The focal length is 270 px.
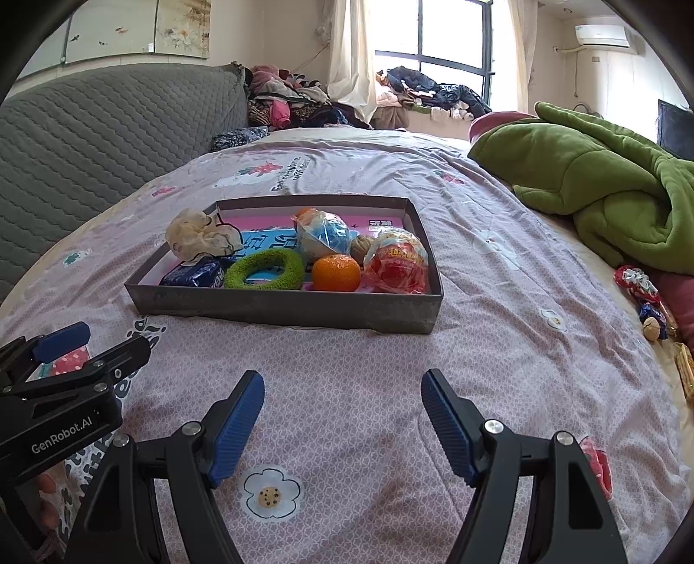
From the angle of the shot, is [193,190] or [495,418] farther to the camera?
[193,190]

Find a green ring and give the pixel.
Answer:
(265, 269)

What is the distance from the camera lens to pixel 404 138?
1114 mm

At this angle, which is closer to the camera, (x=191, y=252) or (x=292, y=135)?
(x=191, y=252)

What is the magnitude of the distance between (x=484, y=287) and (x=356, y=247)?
0.134 m

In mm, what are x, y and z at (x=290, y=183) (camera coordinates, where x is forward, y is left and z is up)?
(486, 107, 239)

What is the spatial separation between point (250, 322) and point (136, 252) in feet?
0.832

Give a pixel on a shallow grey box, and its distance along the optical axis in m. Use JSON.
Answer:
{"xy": [278, 309], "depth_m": 0.198}

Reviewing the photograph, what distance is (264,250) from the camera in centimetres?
25.3

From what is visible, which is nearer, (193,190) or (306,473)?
(306,473)

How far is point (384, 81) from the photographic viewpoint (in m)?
1.969

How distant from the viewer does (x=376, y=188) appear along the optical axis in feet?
1.516

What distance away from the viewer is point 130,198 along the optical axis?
21.61 inches

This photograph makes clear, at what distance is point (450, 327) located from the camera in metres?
0.205

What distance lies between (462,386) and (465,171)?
1.999 ft

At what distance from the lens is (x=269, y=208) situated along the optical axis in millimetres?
372

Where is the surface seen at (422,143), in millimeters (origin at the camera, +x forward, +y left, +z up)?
(1029, -360, 737)

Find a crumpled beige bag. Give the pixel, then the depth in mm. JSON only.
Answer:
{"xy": [200, 234], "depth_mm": 234}

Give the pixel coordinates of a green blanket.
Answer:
[599, 187]

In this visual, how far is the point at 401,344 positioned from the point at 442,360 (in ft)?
0.108

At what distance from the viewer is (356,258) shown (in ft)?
0.839

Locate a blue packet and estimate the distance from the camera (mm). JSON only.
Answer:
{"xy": [195, 274], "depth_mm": 213}
